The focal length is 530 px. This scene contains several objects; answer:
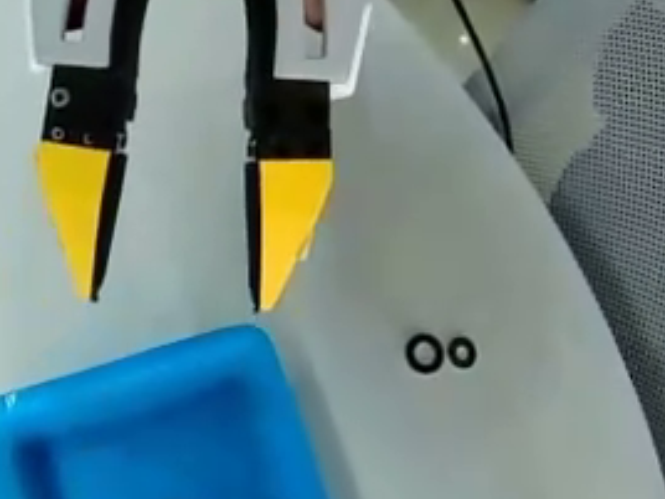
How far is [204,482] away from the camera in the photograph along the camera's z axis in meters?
0.192

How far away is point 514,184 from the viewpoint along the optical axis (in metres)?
0.301

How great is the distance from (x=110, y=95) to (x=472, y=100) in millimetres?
265

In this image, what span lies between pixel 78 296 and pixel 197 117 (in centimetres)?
12.1

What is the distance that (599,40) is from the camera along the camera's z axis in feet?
0.899

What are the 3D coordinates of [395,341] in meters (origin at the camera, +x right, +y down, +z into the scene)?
(0.030, 0.041, 0.240)

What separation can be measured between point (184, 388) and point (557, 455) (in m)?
0.183

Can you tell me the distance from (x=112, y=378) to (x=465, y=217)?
20.0 cm

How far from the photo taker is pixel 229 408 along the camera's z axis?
0.209 m

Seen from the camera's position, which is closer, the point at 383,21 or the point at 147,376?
the point at 147,376

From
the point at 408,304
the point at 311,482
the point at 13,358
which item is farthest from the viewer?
the point at 408,304

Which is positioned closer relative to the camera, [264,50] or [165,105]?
[264,50]

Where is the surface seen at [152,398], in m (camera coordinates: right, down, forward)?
(-0.067, 0.057, 0.184)

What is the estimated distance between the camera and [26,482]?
0.556ft

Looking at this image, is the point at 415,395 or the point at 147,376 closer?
the point at 147,376

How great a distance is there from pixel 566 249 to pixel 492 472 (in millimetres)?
136

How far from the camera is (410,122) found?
12.05 inches

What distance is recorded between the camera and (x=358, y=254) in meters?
0.257

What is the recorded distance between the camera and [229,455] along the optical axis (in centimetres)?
20.0

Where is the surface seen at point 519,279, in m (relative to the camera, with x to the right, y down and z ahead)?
(0.103, 0.013, 0.271)

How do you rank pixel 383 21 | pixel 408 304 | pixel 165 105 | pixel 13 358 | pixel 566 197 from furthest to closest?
pixel 383 21
pixel 566 197
pixel 165 105
pixel 408 304
pixel 13 358

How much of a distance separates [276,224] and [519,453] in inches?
6.67

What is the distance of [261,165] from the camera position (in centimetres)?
14.0
